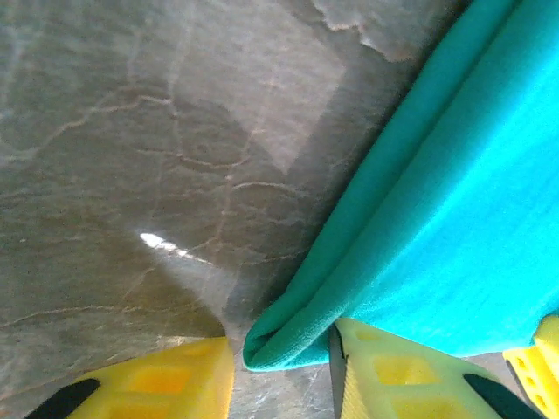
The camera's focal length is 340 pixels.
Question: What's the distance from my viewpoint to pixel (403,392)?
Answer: Approximately 0.058 m.

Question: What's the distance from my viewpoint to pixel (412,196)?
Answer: Approximately 0.068 m.

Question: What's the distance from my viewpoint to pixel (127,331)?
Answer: Approximately 0.072 m.

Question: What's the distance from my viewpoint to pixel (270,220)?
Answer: Approximately 0.074 m.

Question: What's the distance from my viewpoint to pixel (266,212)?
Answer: Approximately 0.072 m.

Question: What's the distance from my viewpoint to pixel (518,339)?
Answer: Approximately 0.179 m.

